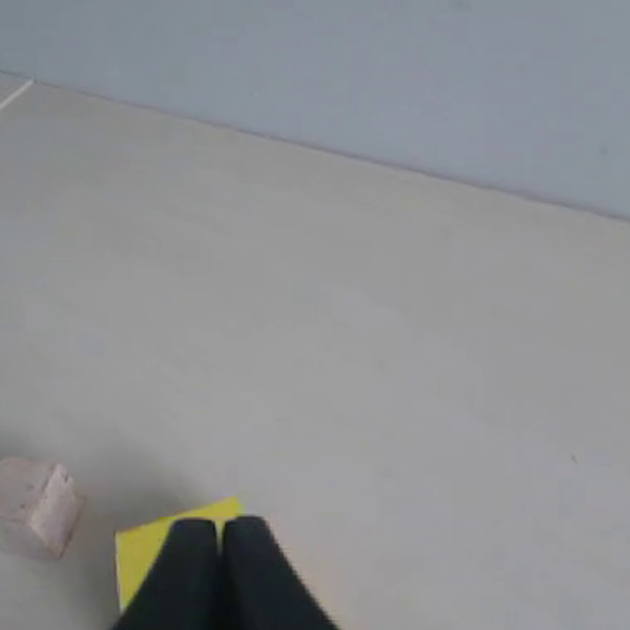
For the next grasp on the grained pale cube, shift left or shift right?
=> left
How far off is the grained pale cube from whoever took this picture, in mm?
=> 441 millimetres
